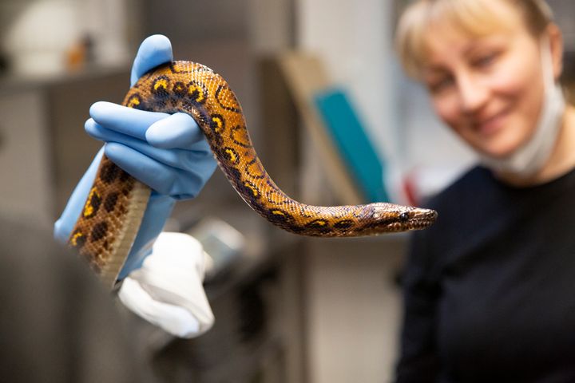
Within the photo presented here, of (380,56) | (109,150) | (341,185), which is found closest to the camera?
(109,150)

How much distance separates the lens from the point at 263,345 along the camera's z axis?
2041 mm

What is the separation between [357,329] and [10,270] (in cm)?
243

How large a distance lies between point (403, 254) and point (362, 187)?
1.63 ft

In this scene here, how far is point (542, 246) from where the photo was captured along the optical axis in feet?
3.33

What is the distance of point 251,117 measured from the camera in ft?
6.41

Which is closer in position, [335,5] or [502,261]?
[502,261]

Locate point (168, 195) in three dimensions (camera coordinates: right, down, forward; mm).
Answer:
(-124, 5, 646)

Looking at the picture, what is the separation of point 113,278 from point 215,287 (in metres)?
1.14

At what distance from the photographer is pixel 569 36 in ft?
7.26

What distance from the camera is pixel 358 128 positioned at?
2.31 meters

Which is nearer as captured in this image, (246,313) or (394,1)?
(246,313)

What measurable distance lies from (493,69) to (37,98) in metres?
0.97

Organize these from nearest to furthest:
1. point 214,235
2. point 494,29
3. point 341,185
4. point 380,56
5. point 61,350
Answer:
point 61,350 → point 494,29 → point 214,235 → point 341,185 → point 380,56

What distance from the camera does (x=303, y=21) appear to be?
2473 millimetres

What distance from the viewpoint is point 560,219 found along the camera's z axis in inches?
39.5

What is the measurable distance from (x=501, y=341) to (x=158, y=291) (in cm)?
64

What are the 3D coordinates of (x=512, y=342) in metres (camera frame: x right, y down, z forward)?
(0.37, 0.25, 1.02)

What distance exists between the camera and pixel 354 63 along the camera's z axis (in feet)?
8.34

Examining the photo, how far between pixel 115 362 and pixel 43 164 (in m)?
1.19

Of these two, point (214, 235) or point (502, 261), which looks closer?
point (502, 261)

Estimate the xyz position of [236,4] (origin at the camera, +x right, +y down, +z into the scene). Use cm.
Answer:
(-16, -60, 197)

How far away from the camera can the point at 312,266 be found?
103 inches
